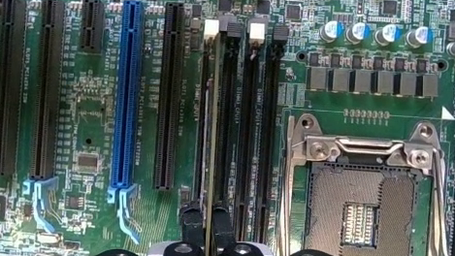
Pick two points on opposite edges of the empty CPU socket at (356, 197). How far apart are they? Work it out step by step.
True size ≈ 7.2 cm
Edges: (282, 193), (431, 203)
Size in pixels = sqrt((431 - 282)^2 + (203 - 193)^2) = 149 px
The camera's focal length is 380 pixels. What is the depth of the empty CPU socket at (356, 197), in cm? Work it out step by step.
Distance from the camera = focal length * true size / size in pixels = 380 * 7.2 / 149 = 18.4 cm
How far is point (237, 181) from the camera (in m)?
0.184
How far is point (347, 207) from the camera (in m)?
0.181
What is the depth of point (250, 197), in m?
0.184
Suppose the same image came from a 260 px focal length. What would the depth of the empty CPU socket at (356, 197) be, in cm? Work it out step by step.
Distance from the camera = focal length * true size / size in pixels = 260 * 7.2 / 149 = 12.6 cm
